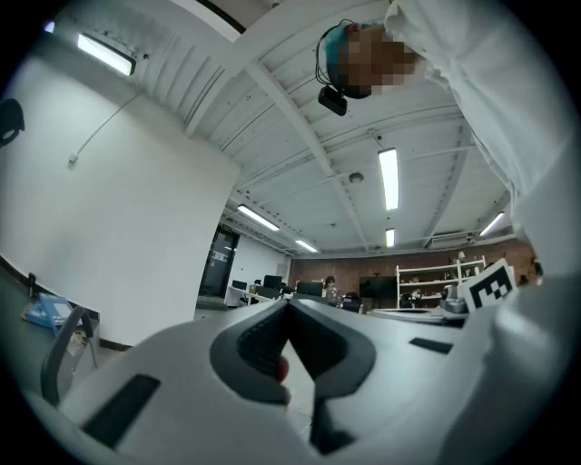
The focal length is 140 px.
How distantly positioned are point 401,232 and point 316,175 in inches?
126.30

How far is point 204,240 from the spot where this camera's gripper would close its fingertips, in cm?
180.2

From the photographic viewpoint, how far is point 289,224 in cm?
408.7

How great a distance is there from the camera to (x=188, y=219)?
140.7 centimetres

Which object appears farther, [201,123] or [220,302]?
[220,302]

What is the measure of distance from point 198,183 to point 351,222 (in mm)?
3354

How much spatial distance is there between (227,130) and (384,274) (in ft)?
18.877

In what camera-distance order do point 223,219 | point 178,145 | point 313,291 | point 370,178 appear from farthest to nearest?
point 223,219 > point 313,291 > point 370,178 > point 178,145

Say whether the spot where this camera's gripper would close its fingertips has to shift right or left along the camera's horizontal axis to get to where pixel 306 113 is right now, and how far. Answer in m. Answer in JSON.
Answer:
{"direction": "right", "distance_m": 0.180}

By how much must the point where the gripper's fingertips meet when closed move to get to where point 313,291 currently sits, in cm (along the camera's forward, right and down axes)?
(251.6, 47.4, 114.0)

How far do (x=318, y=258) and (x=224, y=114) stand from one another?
17.312ft

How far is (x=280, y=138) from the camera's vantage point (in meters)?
1.617

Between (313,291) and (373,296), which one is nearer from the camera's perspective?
(313,291)

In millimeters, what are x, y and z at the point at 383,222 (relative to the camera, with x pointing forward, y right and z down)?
(3050, 2354, -279)

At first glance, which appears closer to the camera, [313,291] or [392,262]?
[313,291]

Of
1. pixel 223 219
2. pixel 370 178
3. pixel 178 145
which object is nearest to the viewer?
pixel 178 145

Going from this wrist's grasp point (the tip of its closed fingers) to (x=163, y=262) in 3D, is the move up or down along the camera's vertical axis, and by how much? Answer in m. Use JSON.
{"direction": "down", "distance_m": 0.263}

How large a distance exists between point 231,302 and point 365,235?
482.7cm

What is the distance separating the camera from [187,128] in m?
1.258

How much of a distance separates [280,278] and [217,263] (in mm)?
2208

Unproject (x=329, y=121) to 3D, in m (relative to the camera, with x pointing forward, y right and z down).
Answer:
(1.301, 0.456, -1.302)

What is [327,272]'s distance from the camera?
16.907ft

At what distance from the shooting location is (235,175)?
2024 millimetres

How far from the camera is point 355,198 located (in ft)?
8.159

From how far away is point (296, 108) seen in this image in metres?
1.164

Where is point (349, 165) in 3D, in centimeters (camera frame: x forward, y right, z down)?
(184.3, 88.8, -101.2)

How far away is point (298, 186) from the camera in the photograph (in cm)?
248.3
